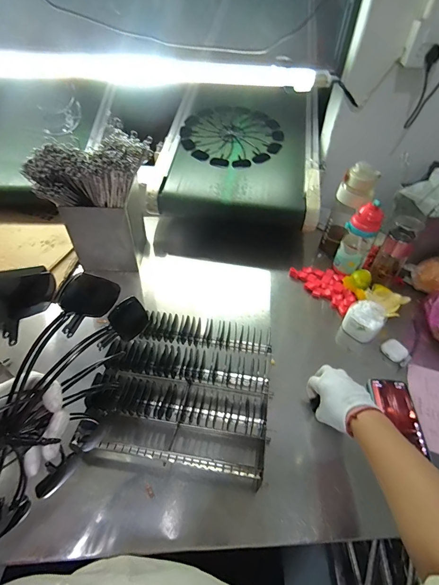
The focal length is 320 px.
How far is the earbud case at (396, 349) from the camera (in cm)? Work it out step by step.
Endpoints: (384, 341), (405, 361)
Real size ≈ 6.2 cm
Size in pixels = √((405 - 384)² + (361 - 341)²) = 29 px
Distance = focal length · real size / size in pixels = 320 · 6.2 / 29 = 68.4 cm
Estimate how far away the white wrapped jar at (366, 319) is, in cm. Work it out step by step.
Endpoints: (375, 302), (352, 338)
Real size ≈ 9.9 cm
Size in pixels = √((375 - 352)² + (338 - 302)²) = 43 px
Distance = focal length · real size / size in pixels = 320 · 9.9 / 43 = 73.7 cm
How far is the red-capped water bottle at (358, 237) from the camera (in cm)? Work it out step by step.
Endpoints: (375, 199), (341, 274)
Real size ≈ 21.1 cm
Size in pixels = √((375 - 341)² + (274 - 199)²) = 82 px
Distance = focal length · real size / size in pixels = 320 · 21.1 / 82 = 82.3 cm
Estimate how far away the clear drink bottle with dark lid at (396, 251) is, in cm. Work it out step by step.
Endpoints: (412, 216), (377, 283)
Real size ≈ 18.7 cm
Size in pixels = √((412 - 377)² + (283 - 216)²) = 76 px
Distance = focal length · real size / size in pixels = 320 · 18.7 / 76 = 78.7 cm
